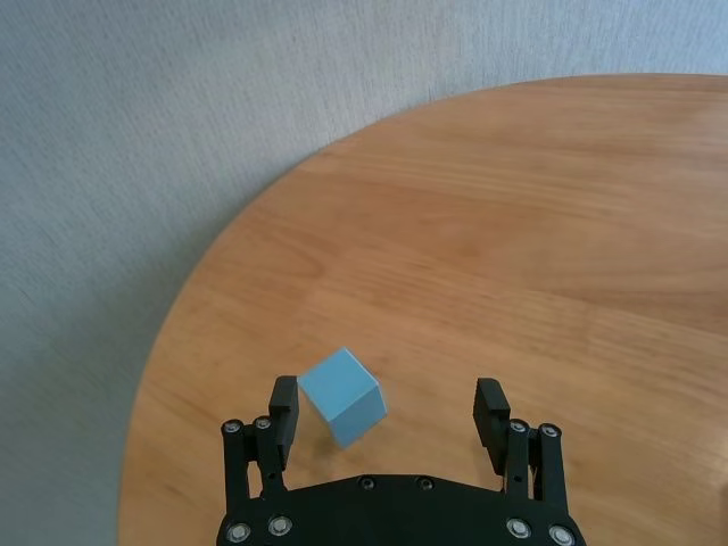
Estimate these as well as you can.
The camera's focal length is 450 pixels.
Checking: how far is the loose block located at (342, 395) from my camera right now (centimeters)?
roughly 21.0 cm
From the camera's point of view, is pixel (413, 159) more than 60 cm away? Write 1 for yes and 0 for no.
0
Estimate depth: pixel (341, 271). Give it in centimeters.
roughly 31.3 cm
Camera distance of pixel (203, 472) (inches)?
roughly 8.9 in
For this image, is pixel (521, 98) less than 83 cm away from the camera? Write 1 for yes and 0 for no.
1
